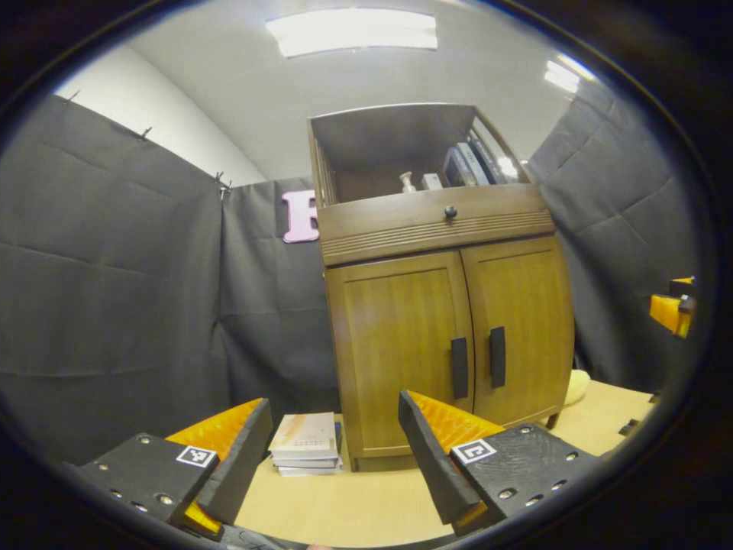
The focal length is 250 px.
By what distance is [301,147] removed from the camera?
229.3 cm

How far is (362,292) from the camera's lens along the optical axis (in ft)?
1.61

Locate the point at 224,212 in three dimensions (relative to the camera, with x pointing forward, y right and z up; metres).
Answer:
(1.231, -0.832, 0.432)

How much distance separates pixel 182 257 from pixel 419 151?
1172mm

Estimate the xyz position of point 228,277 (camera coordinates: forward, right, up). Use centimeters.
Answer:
(110.6, -70.1, -1.3)

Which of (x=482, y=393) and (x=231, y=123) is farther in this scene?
(x=231, y=123)

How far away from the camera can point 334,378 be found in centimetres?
107.4

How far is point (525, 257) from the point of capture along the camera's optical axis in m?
0.47

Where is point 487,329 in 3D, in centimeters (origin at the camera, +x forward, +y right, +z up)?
(45.3, 25.5, -12.4)

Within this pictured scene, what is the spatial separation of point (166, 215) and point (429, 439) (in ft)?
4.19

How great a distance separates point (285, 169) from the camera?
261.3 cm

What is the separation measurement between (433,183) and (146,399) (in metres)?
1.41

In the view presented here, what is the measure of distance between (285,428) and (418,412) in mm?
824

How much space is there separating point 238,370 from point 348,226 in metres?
1.00

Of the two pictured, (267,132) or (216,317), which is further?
(267,132)

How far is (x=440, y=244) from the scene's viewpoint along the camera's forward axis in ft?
1.60

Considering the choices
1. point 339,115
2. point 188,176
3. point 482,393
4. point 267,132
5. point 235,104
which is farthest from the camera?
point 267,132

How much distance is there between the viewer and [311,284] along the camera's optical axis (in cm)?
119.3

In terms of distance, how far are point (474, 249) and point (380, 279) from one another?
0.21m

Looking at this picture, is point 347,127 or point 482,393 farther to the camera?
point 347,127

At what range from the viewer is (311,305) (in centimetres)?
115.8

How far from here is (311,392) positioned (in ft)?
3.44

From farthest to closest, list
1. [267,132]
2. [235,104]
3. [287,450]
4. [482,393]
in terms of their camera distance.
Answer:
[267,132], [235,104], [287,450], [482,393]
